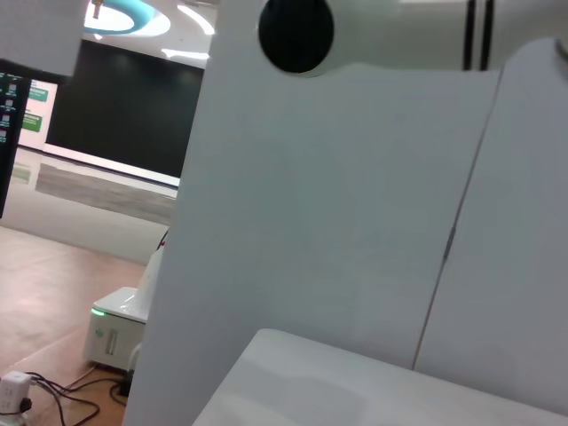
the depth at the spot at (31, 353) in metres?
Depth: 1.75 m.
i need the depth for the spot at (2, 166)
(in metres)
Somewhere near 0.92 m.
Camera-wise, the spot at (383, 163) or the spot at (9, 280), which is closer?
the spot at (383, 163)
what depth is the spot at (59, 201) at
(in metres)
3.72 m from the camera.
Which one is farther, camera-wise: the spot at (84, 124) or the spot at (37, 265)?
Looks like the spot at (84, 124).
